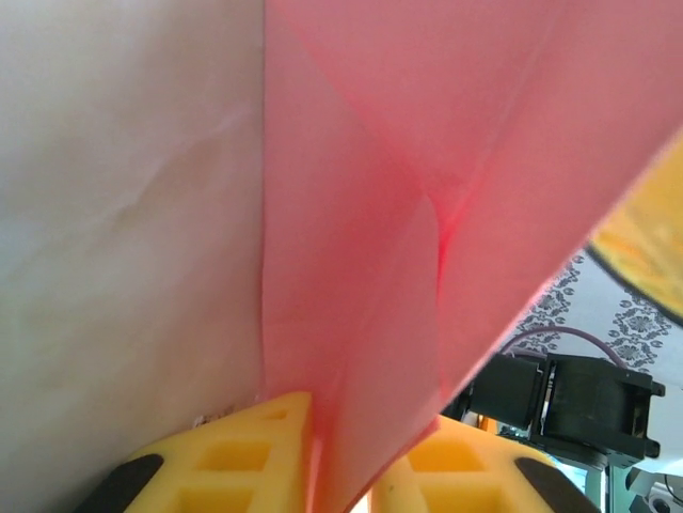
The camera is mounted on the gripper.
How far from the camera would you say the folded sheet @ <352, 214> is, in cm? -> That's 8.1 centimetres.
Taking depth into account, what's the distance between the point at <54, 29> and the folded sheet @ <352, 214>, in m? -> 0.052 metres
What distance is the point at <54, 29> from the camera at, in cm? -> It's 4.3 centimetres away.
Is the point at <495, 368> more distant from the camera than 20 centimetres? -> Yes
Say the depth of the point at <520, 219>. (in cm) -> Roughly 5.9 centimetres from the viewpoint.
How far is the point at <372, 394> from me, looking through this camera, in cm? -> About 7.6 centimetres from the camera.
